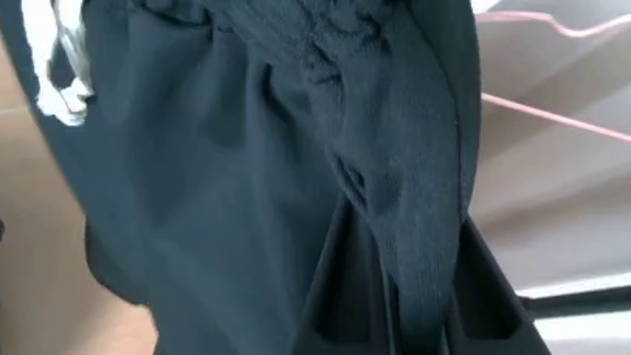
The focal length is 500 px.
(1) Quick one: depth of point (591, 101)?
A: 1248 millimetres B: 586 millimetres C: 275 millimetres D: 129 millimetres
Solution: B
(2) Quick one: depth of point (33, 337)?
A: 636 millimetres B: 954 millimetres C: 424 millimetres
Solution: B
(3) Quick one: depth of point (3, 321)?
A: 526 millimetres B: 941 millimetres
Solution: B
